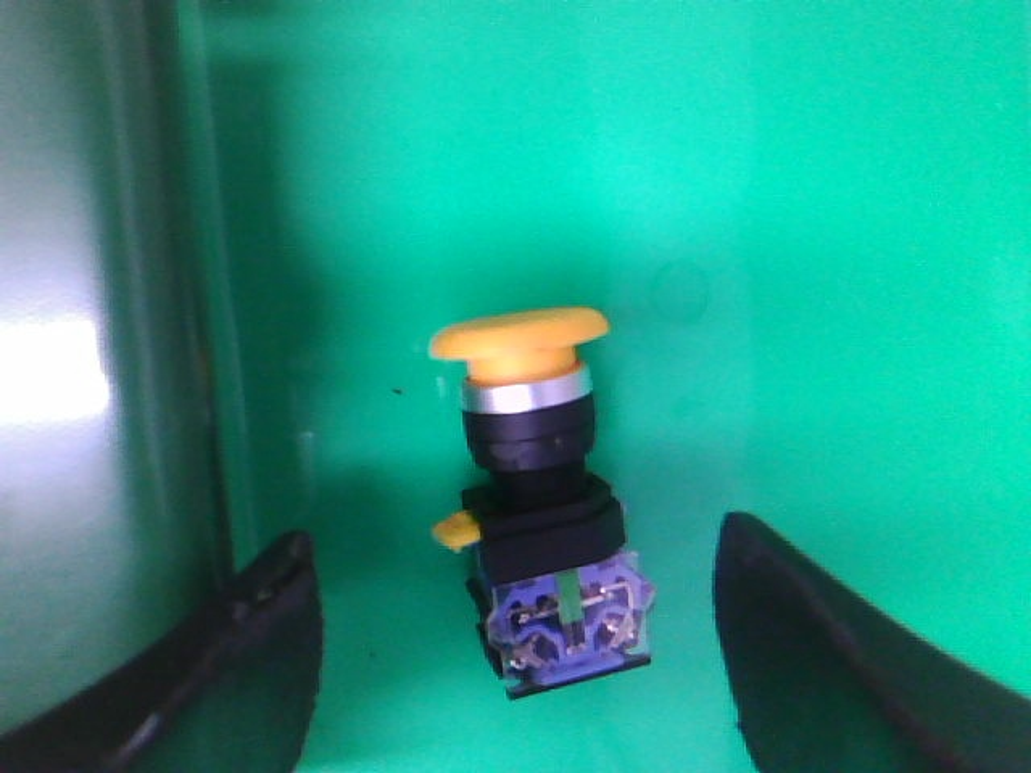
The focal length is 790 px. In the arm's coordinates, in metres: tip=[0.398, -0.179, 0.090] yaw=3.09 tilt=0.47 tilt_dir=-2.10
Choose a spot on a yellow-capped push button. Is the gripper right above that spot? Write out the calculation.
Yellow-capped push button: pixel (524, 347)
Spot straight below the gripper: (502, 562)
Error right in the picture: about 0.005 m
Error up in the picture: about 0.037 m
Picture right, in the arm's axes = (cos(yaw), sin(yaw)) = (cos(3.09), sin(3.09)) = (-0.999, 0.052)
Picture up, in the arm's axes = (-sin(yaw), cos(yaw)) = (-0.052, -0.999)
Move = error right * picture right + error up * picture up = 0.005 * (-0.999, 0.052) + 0.037 * (-0.052, -0.999) = (-0.007, -0.037) m
New position = tip + move = (0.398, -0.179) + (-0.007, -0.037) = (0.391, -0.216) m
Length of the move = sqrt((-0.007)^2 + (-0.037)^2) = 0.038 m
Lined up (within 0.02 m)? 0.038 >= 0.02, so no
